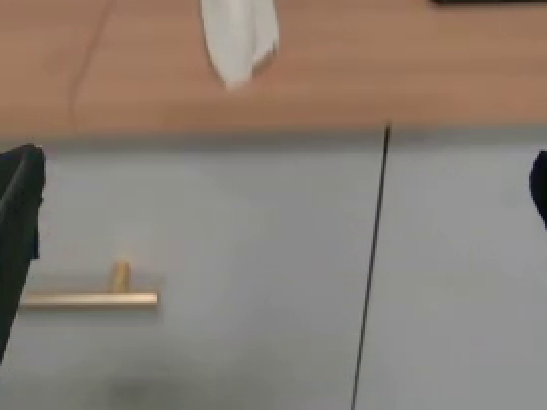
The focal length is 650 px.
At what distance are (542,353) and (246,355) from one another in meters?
0.223

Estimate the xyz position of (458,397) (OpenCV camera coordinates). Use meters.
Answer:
(0.150, 0.156, 0.543)

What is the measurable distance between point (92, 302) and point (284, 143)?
0.516ft

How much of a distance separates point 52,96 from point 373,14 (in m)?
0.180

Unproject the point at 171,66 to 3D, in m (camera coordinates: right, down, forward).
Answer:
(-0.050, -0.067, 0.312)

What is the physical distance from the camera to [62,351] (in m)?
0.459

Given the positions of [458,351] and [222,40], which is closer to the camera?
[222,40]

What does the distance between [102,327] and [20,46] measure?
20.2 centimetres

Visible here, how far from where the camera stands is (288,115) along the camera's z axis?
314mm

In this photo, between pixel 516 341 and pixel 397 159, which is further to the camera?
pixel 516 341

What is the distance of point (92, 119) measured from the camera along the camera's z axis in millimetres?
305

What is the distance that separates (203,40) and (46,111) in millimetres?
88

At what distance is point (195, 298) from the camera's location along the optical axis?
0.429m

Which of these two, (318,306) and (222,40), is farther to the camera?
(318,306)

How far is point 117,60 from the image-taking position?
31.7 centimetres

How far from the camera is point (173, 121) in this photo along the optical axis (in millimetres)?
310

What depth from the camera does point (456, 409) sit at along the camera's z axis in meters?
0.556

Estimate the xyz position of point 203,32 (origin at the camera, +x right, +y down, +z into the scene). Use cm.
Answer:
(-3.8, -9.1, 34.1)

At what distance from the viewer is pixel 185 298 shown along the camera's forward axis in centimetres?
42.8

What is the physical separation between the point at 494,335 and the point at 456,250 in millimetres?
105

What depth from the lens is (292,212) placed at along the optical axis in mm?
381
